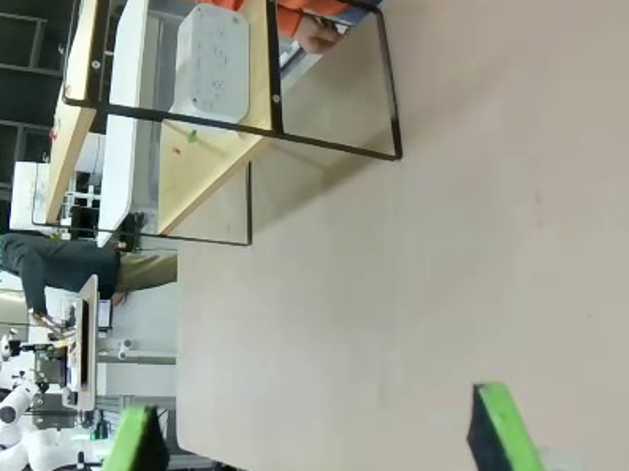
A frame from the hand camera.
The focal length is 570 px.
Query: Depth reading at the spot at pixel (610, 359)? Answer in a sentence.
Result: It's 15.0 in away.
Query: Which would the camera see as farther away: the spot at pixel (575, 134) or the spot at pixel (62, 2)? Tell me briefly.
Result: Looks like the spot at pixel (62, 2).
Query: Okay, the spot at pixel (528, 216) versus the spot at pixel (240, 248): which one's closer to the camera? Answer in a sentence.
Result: The spot at pixel (528, 216) is the nearer one.
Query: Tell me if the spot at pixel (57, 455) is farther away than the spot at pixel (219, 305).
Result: Yep
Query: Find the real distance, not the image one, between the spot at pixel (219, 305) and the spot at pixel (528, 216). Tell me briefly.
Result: Straight line: 27.6 in.
